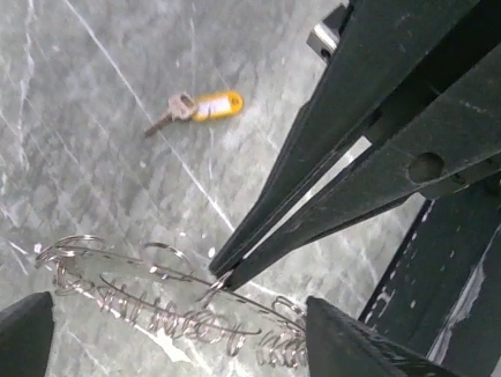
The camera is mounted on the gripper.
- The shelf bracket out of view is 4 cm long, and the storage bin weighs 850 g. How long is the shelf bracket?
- 4 cm
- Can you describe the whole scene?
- A grey marbled surface with white veins fills most of the view, and a key attached to a yellow tag lies on it near the top. Curly, coiled metal wire stretches across the lower part between two dark gripper fingers. A black, two-pronged mechanical part reaches in from the upper right, its tips meeting near the wire.
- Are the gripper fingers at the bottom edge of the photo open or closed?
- Open, with a gap between them
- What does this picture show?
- A key with a yellow tag and a tangle of coiled metal wire lie on a grey marbled surface, with black mechanical parts reaching into view.
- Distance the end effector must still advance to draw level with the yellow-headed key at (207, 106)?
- 28.8 centimeters.
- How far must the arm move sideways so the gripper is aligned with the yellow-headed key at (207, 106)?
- Right 1.1 centimeters.
